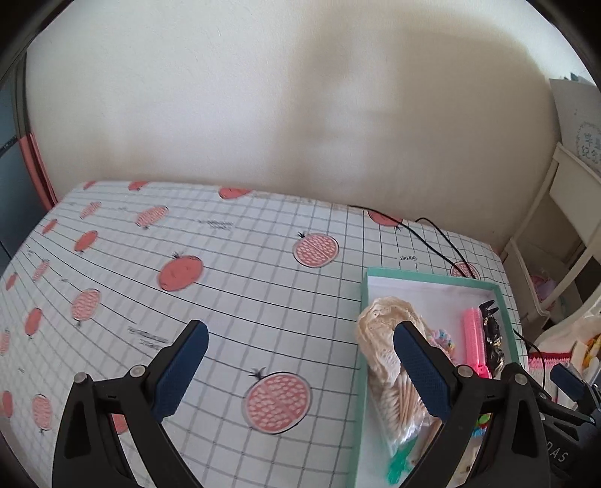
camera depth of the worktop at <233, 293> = 11.0 inches.
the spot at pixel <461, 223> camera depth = 16.9 inches.
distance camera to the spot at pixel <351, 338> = 9.7 inches.
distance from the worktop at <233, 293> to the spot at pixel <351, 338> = 6.0 inches.
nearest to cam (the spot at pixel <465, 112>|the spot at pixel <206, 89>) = The spot at pixel <465, 112>.
